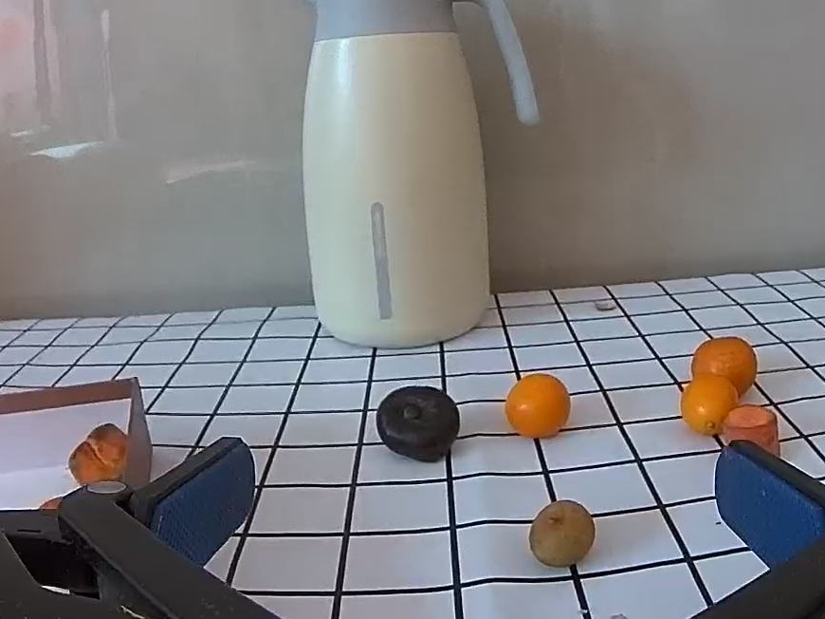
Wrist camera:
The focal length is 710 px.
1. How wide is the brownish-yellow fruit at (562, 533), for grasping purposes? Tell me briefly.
2.6 cm, roughly.
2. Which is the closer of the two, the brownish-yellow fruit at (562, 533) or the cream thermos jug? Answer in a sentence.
The brownish-yellow fruit is nearer.
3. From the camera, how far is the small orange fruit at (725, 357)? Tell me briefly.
Around 38.5 cm.
